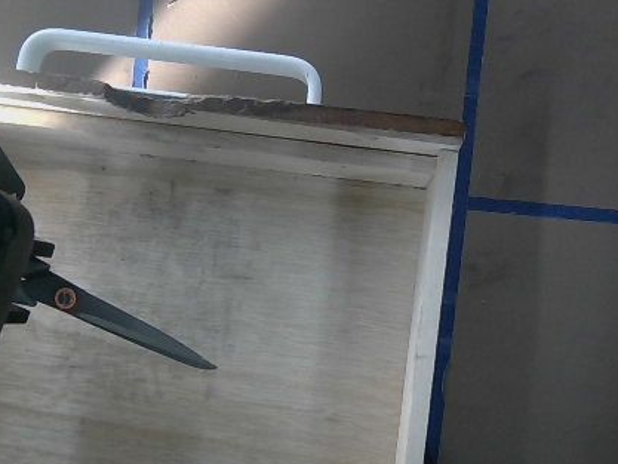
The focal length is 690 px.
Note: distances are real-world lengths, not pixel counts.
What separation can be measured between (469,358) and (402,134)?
0.732 feet

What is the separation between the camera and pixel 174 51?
380 mm

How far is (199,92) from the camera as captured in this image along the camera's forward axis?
1.675 ft

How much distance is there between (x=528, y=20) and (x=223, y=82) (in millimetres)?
222

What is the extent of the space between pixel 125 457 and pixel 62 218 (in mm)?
141

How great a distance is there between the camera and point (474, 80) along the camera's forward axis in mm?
495

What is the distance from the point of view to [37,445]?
0.386m

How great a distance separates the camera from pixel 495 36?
49.4 cm

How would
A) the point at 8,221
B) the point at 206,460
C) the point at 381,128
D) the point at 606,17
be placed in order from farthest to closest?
the point at 606,17 > the point at 206,460 > the point at 381,128 > the point at 8,221

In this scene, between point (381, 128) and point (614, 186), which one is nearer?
point (381, 128)

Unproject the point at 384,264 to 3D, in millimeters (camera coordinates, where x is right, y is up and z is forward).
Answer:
(43, -19, 391)

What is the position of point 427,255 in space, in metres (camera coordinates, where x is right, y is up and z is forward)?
(0.061, -0.012, 0.350)

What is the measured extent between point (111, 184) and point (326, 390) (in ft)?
0.563

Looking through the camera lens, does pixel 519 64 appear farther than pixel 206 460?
Yes

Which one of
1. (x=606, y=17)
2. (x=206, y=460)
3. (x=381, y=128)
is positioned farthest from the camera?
(x=606, y=17)

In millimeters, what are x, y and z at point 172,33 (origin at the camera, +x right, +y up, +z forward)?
(-98, 143, 512)

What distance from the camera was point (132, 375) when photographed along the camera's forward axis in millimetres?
389

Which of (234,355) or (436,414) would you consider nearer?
(234,355)

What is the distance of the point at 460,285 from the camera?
0.497 meters

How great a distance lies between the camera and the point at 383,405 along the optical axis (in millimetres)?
380

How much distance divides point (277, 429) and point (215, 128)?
0.552 feet

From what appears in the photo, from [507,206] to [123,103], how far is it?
0.278 m

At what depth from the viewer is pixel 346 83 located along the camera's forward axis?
50.2cm
